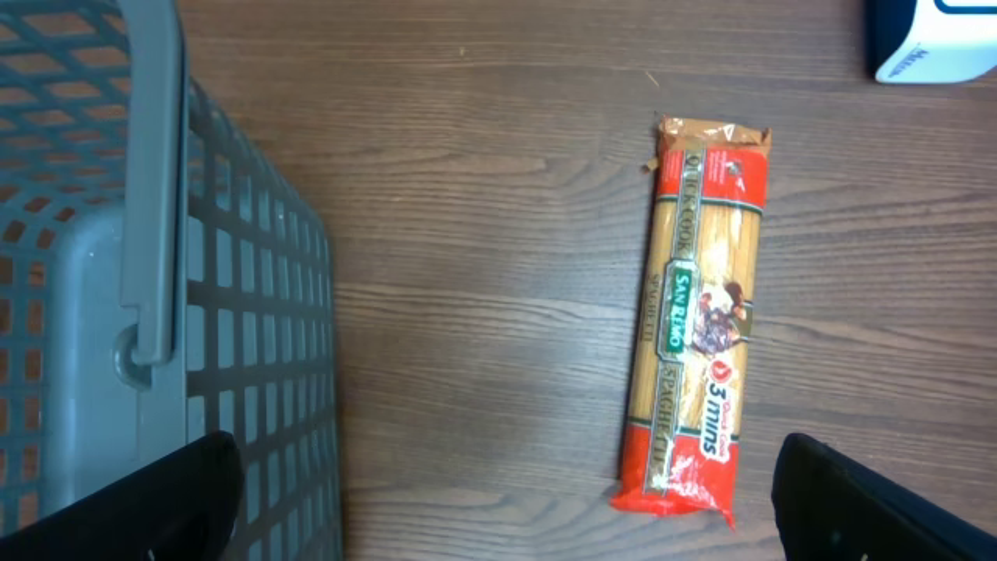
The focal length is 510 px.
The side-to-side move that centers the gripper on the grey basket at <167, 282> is 110 mm to the left.
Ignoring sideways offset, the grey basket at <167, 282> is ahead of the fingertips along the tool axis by 78 mm.
